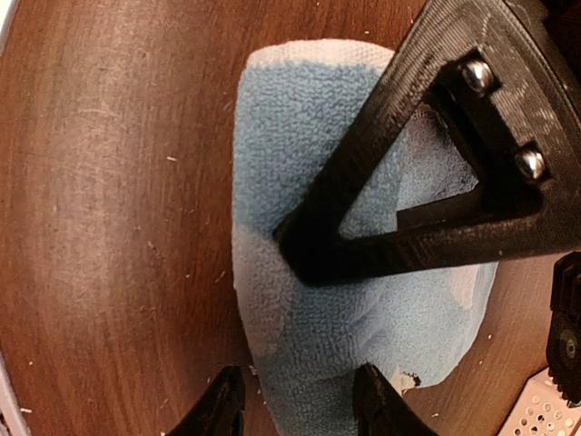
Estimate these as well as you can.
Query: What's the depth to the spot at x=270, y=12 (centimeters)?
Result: It's 9.4 cm away.
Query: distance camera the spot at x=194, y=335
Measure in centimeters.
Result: That's 10.5 cm.
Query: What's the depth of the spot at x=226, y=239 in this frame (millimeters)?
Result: Depth: 103 mm.
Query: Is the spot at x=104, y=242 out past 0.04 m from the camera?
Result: Yep.
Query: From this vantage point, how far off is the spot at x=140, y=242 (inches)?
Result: Somewhere near 3.7 in.
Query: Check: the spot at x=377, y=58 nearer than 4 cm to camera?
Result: Nope.
